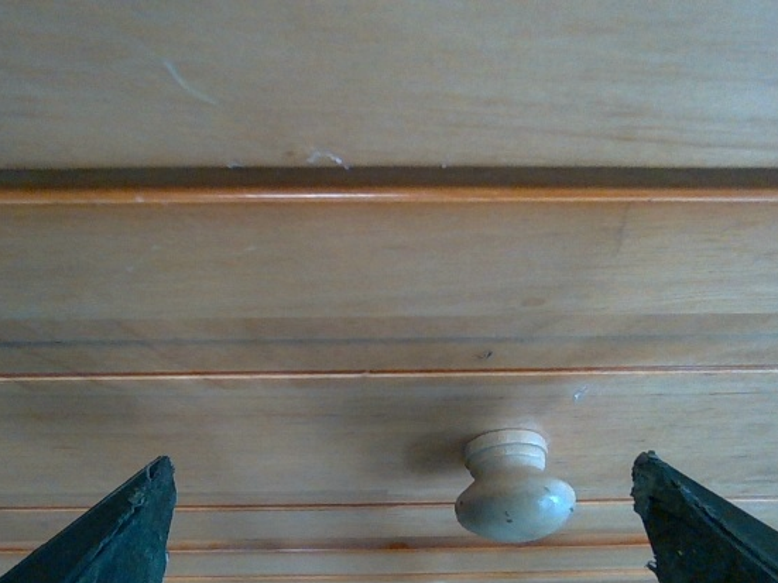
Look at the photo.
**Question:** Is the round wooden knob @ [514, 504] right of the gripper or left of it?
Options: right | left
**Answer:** right

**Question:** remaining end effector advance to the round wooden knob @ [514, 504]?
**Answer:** 0.6 centimeters

